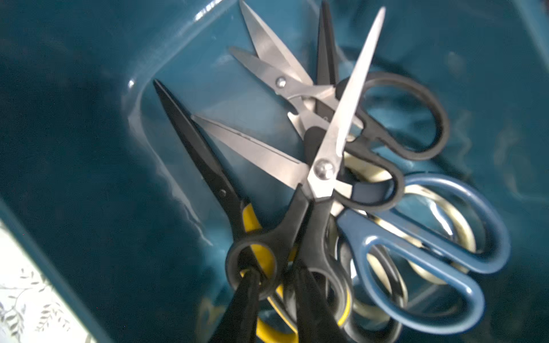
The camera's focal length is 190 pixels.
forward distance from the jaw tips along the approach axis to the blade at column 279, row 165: 29 millimeters
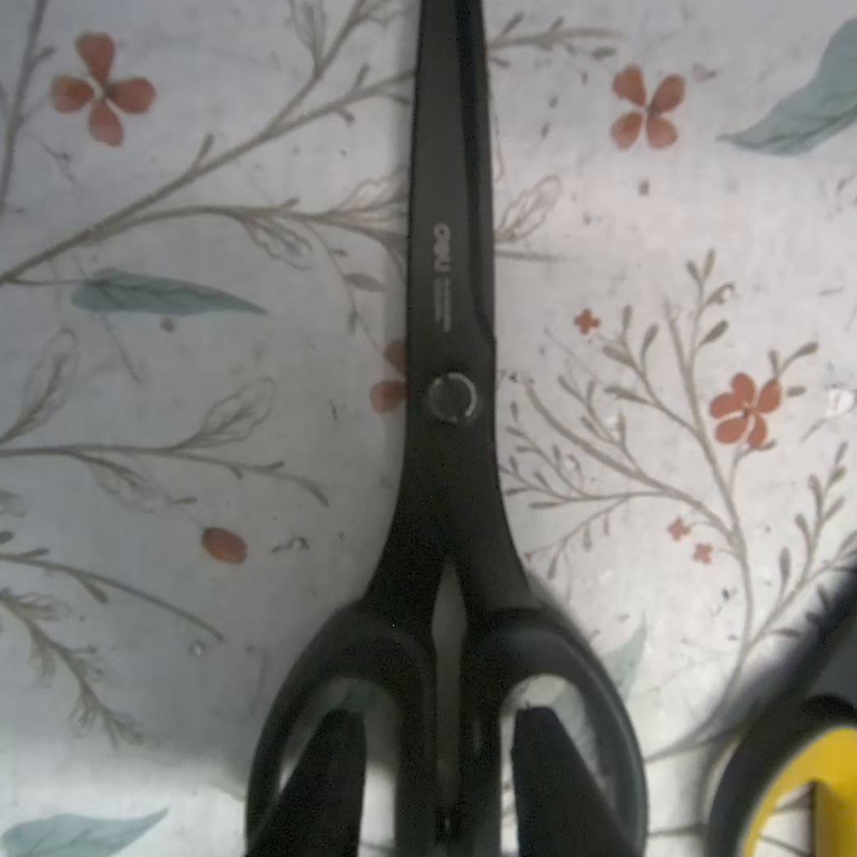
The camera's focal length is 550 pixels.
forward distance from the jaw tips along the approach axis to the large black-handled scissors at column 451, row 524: 13 millimeters
